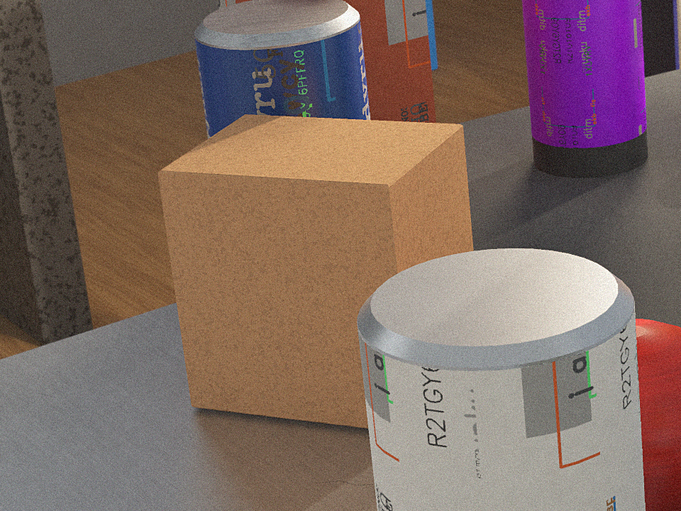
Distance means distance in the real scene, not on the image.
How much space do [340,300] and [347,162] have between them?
0.05 metres

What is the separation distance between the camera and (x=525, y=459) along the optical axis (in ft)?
1.64

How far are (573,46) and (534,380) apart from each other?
1.413 feet

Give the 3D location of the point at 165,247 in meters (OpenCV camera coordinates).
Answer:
(-0.295, -0.014, 3.312)

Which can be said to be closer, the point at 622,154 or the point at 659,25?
the point at 622,154

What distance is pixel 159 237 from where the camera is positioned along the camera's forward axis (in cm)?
336.0

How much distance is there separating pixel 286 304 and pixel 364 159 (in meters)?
0.06

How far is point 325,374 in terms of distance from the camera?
70.0 cm

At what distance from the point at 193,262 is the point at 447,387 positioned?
0.748 feet

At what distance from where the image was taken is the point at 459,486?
50.5cm

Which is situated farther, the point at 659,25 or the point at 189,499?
the point at 659,25

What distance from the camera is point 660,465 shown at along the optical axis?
58.5 cm

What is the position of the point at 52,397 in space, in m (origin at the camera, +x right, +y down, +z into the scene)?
(-0.111, 0.055, 0.756)

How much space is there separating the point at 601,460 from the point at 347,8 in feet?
1.02

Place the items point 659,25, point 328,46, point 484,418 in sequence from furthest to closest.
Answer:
1. point 659,25
2. point 328,46
3. point 484,418

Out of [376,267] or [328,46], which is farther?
[328,46]

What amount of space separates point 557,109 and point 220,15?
0.20 m

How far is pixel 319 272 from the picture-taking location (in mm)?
684

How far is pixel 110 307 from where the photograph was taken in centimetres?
308.6

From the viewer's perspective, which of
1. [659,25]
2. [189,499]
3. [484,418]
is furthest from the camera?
[659,25]

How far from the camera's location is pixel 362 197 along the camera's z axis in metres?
0.67

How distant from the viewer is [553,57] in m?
0.91

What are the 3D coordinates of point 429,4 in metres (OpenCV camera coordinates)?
(0.185, -0.521, 4.078)
